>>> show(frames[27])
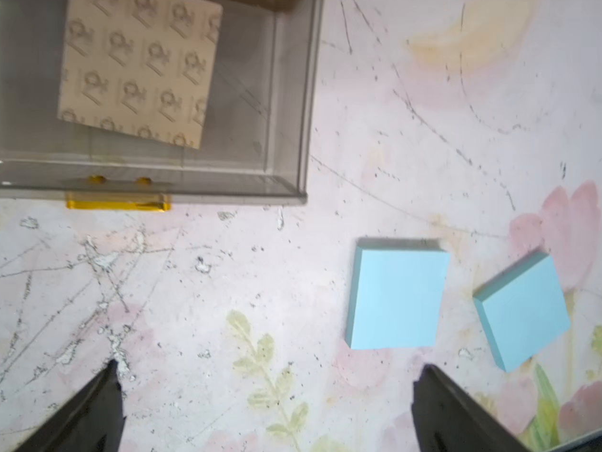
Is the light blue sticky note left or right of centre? Right
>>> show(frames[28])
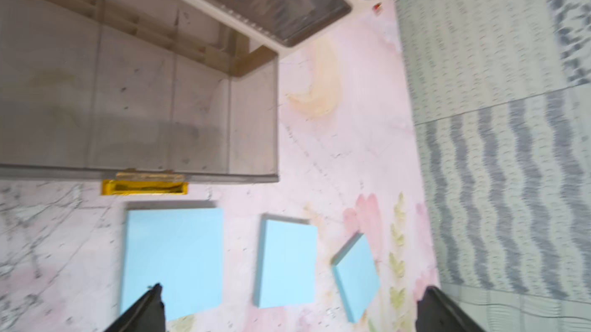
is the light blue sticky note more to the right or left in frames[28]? Left
